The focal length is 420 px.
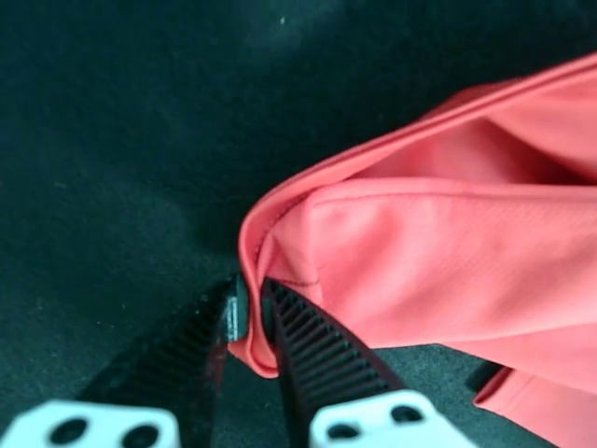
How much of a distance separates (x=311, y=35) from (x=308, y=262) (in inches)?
2.91

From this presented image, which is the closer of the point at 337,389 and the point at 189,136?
the point at 337,389

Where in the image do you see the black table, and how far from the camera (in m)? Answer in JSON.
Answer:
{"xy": [112, 141], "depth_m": 0.154}

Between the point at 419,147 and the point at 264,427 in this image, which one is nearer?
the point at 419,147

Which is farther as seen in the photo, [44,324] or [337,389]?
[44,324]

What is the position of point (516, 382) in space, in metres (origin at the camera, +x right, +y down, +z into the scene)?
(0.081, 0.060, 0.158)

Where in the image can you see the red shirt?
(448, 252)

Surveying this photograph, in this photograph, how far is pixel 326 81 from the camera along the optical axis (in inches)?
5.53

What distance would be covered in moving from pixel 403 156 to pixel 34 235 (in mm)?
146

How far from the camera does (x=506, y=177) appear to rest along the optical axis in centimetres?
13.8

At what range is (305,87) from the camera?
5.58 inches

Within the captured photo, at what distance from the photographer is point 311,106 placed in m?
0.143

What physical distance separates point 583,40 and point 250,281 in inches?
5.02

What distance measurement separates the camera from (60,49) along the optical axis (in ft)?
0.479

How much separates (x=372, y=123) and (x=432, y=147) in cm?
2.2

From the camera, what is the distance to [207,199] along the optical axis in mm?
157

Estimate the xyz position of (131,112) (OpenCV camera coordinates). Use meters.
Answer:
(-0.059, -0.039, 0.150)

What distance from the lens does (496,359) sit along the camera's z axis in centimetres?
15.4

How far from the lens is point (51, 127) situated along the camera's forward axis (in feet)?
0.509
